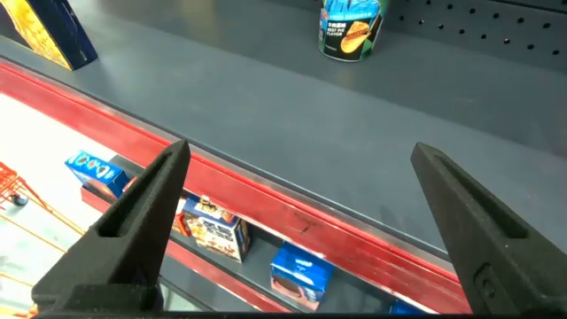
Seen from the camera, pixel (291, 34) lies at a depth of 39.4 cm.
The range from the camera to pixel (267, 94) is 31.8 cm.
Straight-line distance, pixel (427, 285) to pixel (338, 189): 10.4 cm.
